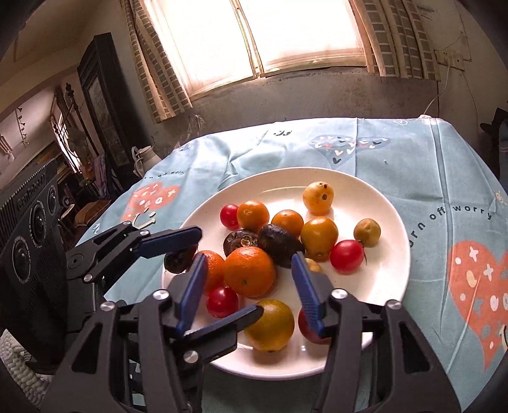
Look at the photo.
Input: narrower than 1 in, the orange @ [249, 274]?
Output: No
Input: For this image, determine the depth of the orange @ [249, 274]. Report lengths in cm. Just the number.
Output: 14.9
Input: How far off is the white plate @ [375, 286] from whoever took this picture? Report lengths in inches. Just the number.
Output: 5.3
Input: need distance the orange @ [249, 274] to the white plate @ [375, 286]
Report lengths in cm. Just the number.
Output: 11.1
